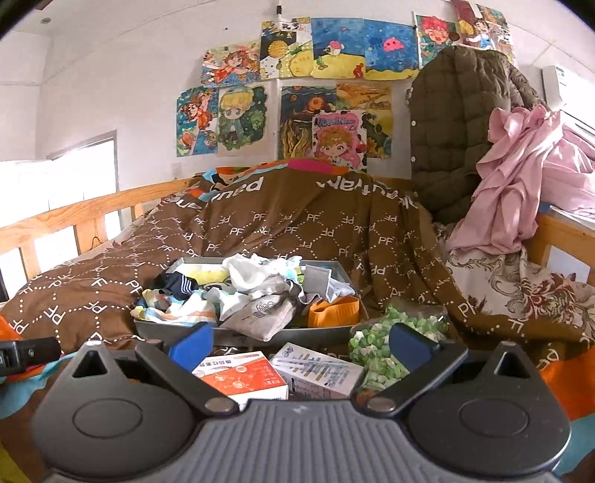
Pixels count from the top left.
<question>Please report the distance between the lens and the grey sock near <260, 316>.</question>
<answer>About 14.1 inches</answer>
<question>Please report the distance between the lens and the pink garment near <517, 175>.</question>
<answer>About 17.7 inches</answer>
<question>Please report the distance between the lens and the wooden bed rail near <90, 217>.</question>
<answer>About 23.0 inches</answer>
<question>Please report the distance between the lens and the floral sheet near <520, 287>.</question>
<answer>About 13.9 inches</answer>
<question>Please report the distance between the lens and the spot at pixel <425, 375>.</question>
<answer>About 2.6 inches</answer>
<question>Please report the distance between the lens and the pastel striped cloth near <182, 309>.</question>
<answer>About 15.0 inches</answer>
